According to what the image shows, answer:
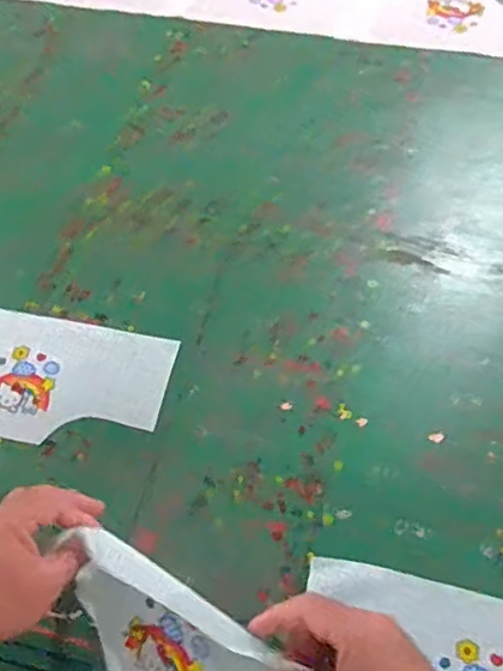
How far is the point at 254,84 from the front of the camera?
0.985 metres

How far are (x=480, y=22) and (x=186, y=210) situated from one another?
523 mm

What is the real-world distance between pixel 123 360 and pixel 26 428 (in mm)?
124

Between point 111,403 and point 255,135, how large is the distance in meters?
0.415

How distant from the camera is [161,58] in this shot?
3.337 feet

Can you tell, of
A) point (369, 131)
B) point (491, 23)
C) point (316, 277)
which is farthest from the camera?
point (491, 23)

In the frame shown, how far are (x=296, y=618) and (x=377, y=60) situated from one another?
0.803 metres

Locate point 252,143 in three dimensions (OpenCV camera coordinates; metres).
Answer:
(-0.003, -0.238, 0.920)

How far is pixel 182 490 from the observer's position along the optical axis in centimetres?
66.0

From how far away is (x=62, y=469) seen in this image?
2.197 ft

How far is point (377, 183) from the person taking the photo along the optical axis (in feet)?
2.863

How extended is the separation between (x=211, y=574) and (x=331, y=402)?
0.705 ft

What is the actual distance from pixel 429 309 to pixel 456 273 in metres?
0.061

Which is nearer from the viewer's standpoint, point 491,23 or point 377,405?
point 377,405

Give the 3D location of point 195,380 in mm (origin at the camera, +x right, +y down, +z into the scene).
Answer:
(-60, 50, 728)

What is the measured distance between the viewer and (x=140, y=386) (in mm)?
722

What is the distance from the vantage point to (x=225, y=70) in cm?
100.3

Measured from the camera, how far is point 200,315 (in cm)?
77.8

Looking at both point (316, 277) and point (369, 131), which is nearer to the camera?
point (316, 277)

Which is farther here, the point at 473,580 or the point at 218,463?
the point at 218,463

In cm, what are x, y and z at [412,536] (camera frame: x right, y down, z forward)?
(14.7, 18.8, 63.9)

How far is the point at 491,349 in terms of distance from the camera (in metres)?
0.747

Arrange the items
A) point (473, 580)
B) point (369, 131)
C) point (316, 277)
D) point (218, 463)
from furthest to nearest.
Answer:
point (369, 131) > point (316, 277) > point (218, 463) > point (473, 580)
